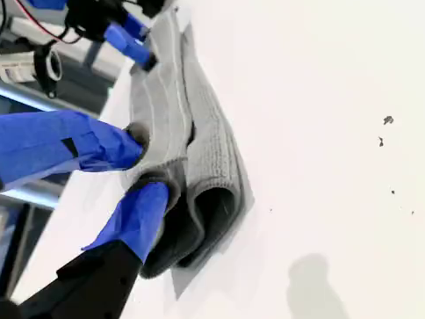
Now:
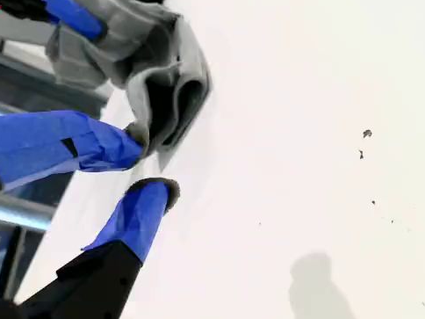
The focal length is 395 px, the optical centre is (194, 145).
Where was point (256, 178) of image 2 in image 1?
[268, 163]
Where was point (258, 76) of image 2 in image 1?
[272, 58]
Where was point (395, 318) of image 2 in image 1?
[411, 312]
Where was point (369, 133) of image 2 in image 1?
[390, 119]
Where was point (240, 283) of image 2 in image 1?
[248, 269]
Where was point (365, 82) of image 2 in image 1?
[388, 65]
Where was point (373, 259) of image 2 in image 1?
[390, 251]
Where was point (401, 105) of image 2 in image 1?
out of view
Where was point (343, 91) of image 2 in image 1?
[363, 75]
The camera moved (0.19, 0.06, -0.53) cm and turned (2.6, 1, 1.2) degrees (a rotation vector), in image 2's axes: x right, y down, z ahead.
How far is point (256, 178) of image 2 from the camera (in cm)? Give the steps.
Same point in image 1: (268, 163)
Lens distortion: small
Without the rotation = (268, 163) rotated by (-2.6, -1, -1.2) degrees = (262, 179)
Disparity in x = 262 - 256 = 6 px, too small to triangulate
Depth ≈ 20.8 cm
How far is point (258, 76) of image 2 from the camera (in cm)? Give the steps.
Same point in image 1: (272, 58)
Lens distortion: small
Without the rotation = (272, 58) rotated by (-2.6, -1, -1.2) degrees = (263, 75)
Disparity in x = 263 - 258 = 5 px, too small to triangulate
Depth ≈ 23.7 cm
